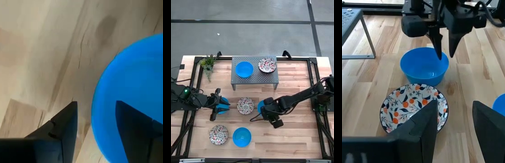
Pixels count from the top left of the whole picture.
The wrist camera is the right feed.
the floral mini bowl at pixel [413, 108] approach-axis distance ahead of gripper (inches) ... 6.9
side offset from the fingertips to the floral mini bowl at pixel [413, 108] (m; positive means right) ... -0.075
